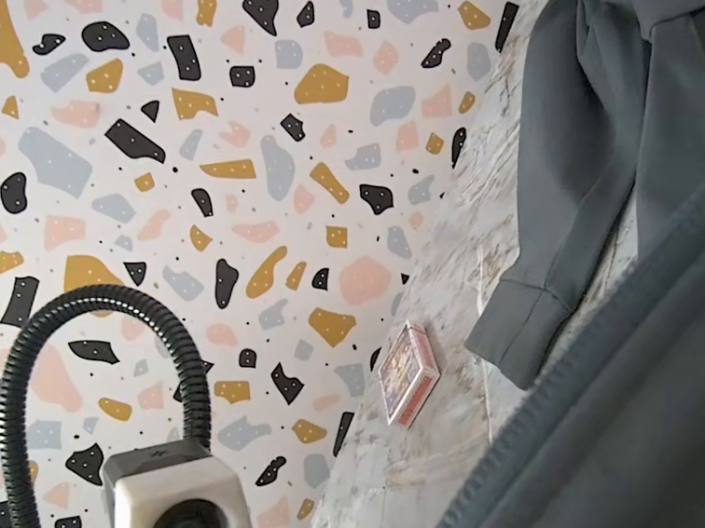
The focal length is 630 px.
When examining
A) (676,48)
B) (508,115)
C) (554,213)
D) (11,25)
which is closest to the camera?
(676,48)

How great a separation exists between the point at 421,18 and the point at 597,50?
1.195ft

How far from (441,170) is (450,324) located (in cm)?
28.1

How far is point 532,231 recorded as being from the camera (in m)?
0.429

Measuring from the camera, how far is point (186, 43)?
723 millimetres

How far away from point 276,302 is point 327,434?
16.0 centimetres

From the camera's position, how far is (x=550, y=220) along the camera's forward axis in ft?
1.319

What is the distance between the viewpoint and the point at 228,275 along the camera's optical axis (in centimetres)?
72.7

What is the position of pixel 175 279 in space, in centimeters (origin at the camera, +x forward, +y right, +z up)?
(71.8, -18.9, -2.2)

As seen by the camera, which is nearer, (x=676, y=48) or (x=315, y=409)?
(x=676, y=48)

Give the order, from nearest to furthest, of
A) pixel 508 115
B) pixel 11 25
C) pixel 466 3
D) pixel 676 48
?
1. pixel 676 48
2. pixel 508 115
3. pixel 11 25
4. pixel 466 3

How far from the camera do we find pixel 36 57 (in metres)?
0.698

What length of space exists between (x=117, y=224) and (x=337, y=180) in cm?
24.0

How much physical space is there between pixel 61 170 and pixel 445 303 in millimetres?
419

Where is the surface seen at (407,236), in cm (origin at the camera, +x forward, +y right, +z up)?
(76.3, 7.0, 2.7)

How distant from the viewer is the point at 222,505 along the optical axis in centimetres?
17.5

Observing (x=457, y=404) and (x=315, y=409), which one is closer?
(x=457, y=404)

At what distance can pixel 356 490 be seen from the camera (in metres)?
0.580

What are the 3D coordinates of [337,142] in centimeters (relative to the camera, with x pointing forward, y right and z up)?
(75.0, -1.2, 12.3)

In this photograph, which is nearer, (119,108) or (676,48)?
(676,48)

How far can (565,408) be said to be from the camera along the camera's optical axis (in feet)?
0.244

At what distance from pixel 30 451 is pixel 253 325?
265 millimetres

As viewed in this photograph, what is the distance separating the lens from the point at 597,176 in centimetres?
38.2
